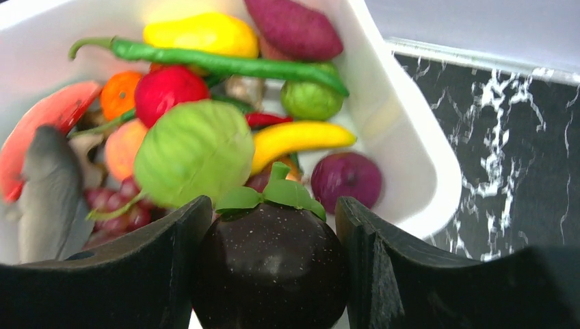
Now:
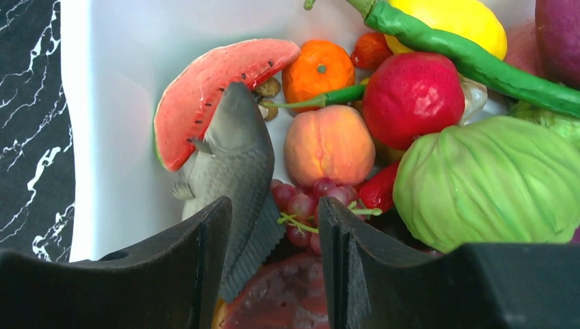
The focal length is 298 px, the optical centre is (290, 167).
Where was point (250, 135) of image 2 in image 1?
[54, 160]
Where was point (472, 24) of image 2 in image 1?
[208, 33]
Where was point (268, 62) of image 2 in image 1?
[77, 101]
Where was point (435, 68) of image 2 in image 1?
[164, 77]
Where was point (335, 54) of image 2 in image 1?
[131, 80]
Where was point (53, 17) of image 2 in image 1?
out of view
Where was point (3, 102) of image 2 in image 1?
out of view
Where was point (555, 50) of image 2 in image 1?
[265, 37]
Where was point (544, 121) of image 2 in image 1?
[287, 89]
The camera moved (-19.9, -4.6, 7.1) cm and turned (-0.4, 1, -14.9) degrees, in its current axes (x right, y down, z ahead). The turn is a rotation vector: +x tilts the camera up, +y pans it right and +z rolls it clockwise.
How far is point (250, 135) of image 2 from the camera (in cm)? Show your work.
Match in image 1: (54, 160)
Lens distortion: small
Without the rotation = (54, 160) rotated by (0.4, -1, 14.9) degrees = (55, 96)
Shift in x = 55 - 250 = -195 px
Pixels from centre = 55 - 290 = -235 px
Depth = (focal length × move right - pixels from centre × move ahead) / shift = (298 × (-19.9) - (-235) × 7.1) / (-195) = (-5930.2 - (-1668.5)) / (-195) = -4261.7 / (-195) = 21.9 cm
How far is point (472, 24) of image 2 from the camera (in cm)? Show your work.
Match in image 1: (208, 33)
Lens distortion: small
Without the rotation = (208, 33) rotated by (0.4, -1, 14.9) degrees = (240, 13)
Shift in x = 240 - 472 = -232 px
Pixels from centre = 240 - 290 = -50 px
Depth = (focal length × move right - pixels from centre × move ahead) / shift = (298 × (-19.9) - (-50) × 7.1) / (-232) = (-5930.2 - (-355)) / (-232) = -5575.2 / (-232) = 24.0 cm
